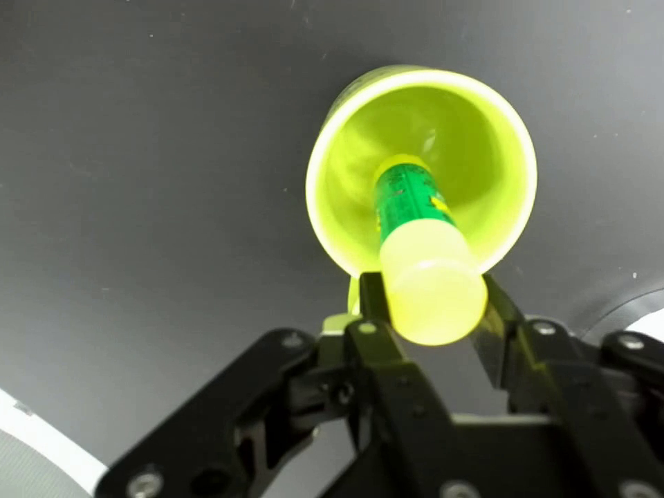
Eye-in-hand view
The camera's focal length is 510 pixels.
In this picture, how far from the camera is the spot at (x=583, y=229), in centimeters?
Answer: 29.6 cm
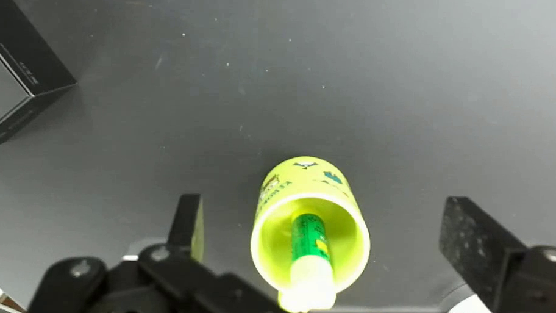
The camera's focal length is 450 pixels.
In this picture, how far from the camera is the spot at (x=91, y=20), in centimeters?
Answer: 38.0 cm
